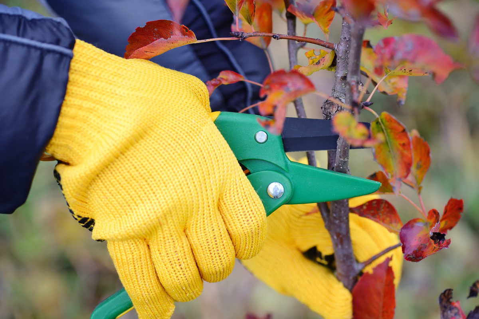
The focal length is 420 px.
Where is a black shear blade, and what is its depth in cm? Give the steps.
Position in the image: (309, 135)
Edges: (281, 134), (368, 127)
Size in the image = √((368 − 281)² + (134 − 127)²) = 87 px
Real size ≈ 6.2 cm
Distance from the camera = focal length × real size ÷ size in the image = 420 × 6.2 ÷ 87 = 29.9 cm
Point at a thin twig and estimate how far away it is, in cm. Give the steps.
Position in the image: (285, 36)
Edges: (230, 33), (333, 43)
Size in the image = √((333 − 230)² + (43 − 33)²) = 103 px
Real size ≈ 6.5 cm
Distance from the camera = focal length × real size ÷ size in the image = 420 × 6.5 ÷ 103 = 26.5 cm
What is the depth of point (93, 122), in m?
0.276
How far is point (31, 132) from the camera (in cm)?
27.7
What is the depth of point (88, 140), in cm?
28.0
